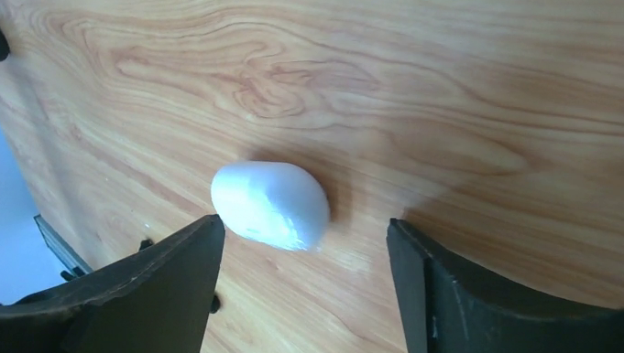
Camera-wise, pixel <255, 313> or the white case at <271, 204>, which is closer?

white case at <271, 204>

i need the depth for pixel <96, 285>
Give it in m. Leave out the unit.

0.081

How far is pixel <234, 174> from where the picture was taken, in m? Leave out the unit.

0.174

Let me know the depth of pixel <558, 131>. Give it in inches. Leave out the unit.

3.9

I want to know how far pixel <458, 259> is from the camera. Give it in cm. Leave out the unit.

9.5

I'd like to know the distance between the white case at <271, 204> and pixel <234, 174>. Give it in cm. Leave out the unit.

2.8

